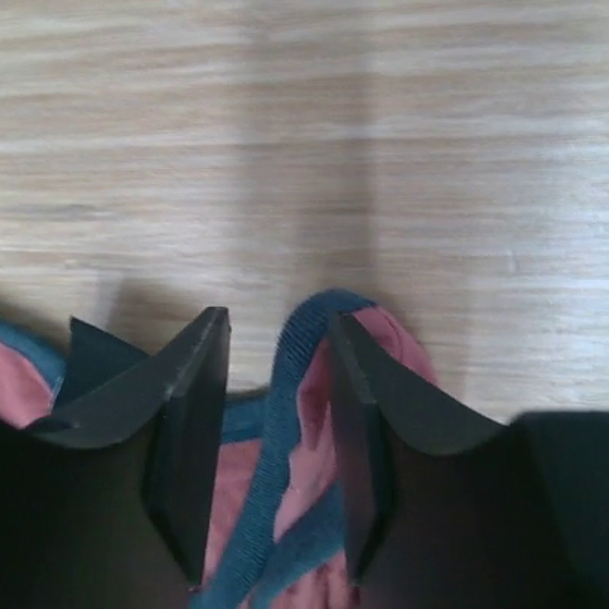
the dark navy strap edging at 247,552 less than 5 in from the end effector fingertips Yes.
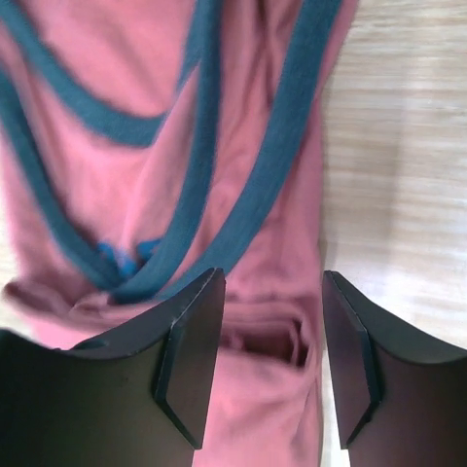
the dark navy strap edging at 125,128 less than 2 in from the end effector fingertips No.
